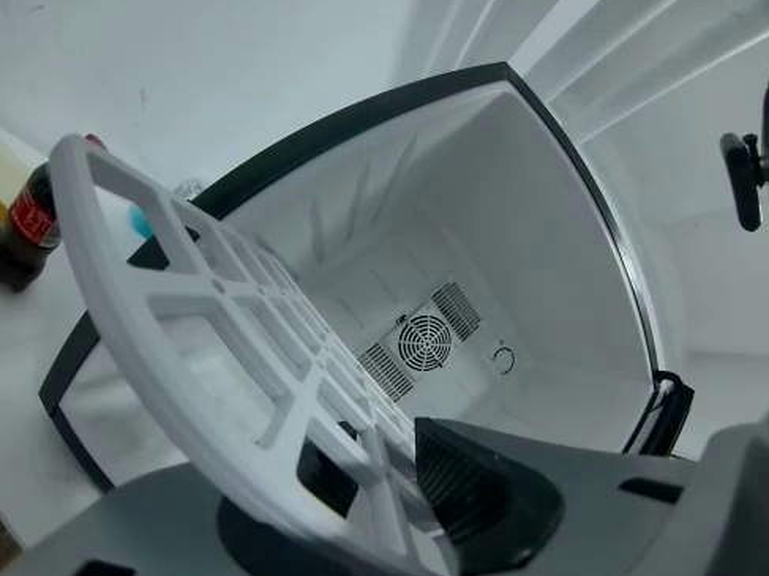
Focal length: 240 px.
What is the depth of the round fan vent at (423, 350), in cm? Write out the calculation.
True size ≈ 8.4 cm
Edge pixels: (423, 314), (423, 371)
Size in pixels = 371 - 314 = 57 px
Distance from the camera = focal length × true size / size in pixels = 240 × 8.4 / 57 = 35.4 cm
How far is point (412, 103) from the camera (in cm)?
12.4
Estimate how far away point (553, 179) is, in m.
0.171
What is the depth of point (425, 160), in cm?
19.6
